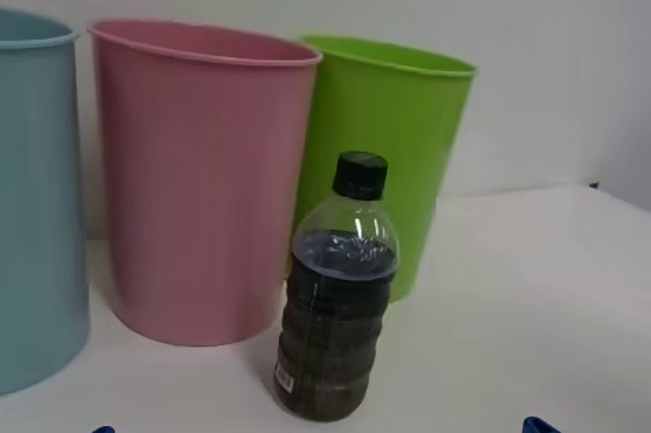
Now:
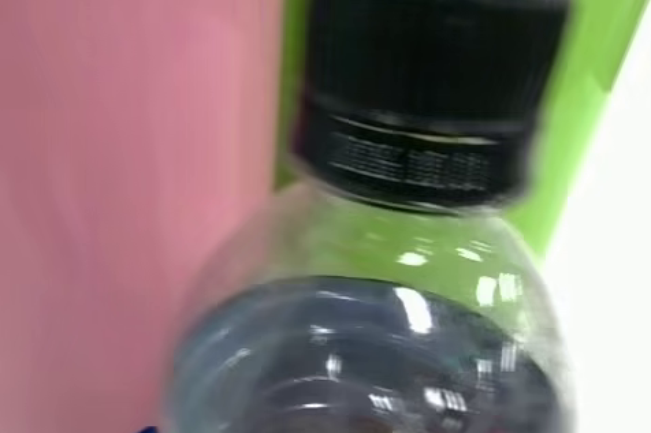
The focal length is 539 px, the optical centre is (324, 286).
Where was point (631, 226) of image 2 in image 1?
[490, 242]
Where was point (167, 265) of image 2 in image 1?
[261, 231]
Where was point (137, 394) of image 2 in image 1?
[240, 287]
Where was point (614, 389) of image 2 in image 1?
[459, 316]
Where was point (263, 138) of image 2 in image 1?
[296, 184]
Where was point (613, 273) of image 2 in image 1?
[472, 266]
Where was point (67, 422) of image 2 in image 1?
[212, 298]
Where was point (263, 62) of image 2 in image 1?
[299, 156]
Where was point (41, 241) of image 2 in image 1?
[225, 217]
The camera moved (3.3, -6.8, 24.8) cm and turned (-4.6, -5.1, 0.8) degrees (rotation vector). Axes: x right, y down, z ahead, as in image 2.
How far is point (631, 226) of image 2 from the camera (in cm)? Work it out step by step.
Same point in image 1: (490, 242)
Lens distortion: small
Without the rotation = (490, 242) rotated by (4.6, 5.1, -0.8) degrees = (545, 193)
Parallax in x = 545 - 631 = -86 px
Pixels from centre = 545 - 324 = 221 px
Depth = (focal length × move right - pixels from centre × move ahead) / parallax = (539 × 3.3 - 221 × 24.8) / (-86) = (1778.7 - 5480.8) / (-86) = -3702.1 / (-86) = 43.0 cm
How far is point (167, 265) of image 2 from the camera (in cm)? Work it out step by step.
Same point in image 1: (261, 231)
Lens distortion: small
Without the rotation = (261, 231) rotated by (4.6, 5.1, -0.8) degrees = (308, 188)
Parallax in x = 308 - 167 = 141 px
Pixels from centre = 308 - 324 = -16 px
Depth = (focal length × move right - pixels from centre × move ahead) / parallax = (539 × 3.3 - (-16) × 24.8) / 141 = (1778.7 - (-396.8)) / 141 = 2175.5 / 141 = 15.4 cm
